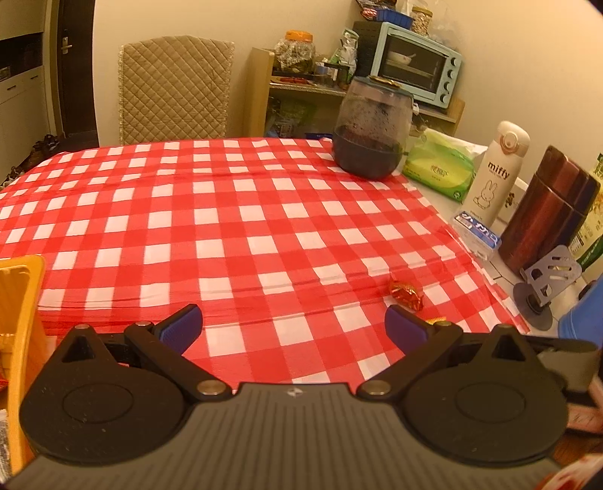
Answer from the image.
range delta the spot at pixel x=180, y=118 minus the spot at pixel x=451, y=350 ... 0.851 meters.
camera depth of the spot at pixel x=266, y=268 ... 0.268 meters.
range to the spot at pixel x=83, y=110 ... 2.082 meters.
